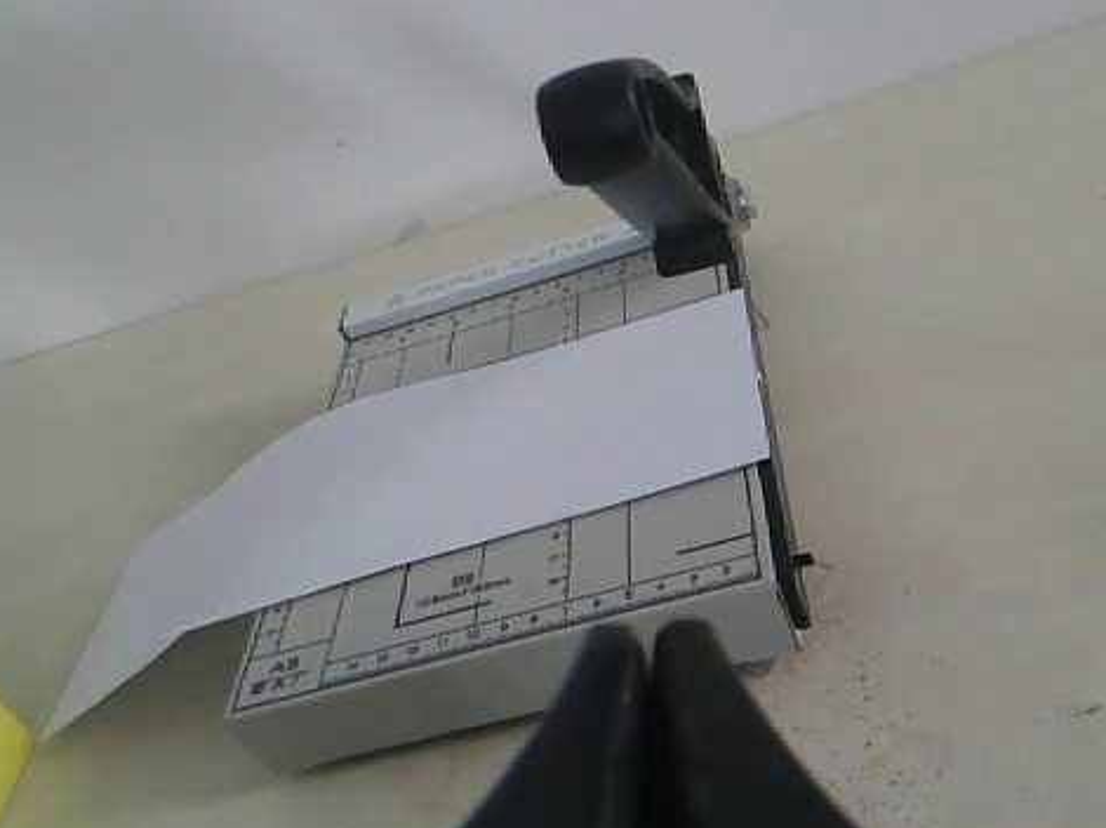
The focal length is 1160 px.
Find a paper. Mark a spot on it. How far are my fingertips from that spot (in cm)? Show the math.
Where the fingertips would meet: at (647, 700), depth ≈ 12.0 cm
Paper: at (424, 469), depth ≈ 42.3 cm
Ahead = object depth - fingertip depth = 42.3 - 12.0 = 30.3 cm
Right of the fingertips ≈ -8.3 cm
Down from the fingertips ≈ -0.4 cm
Total distance = √(ahead² + right² + down²) = √(30.3² + (-8.3)² + (-0.4)²) = 31.4 cm
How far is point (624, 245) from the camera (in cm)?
49.5
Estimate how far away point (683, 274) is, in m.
0.467
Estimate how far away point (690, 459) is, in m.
0.376
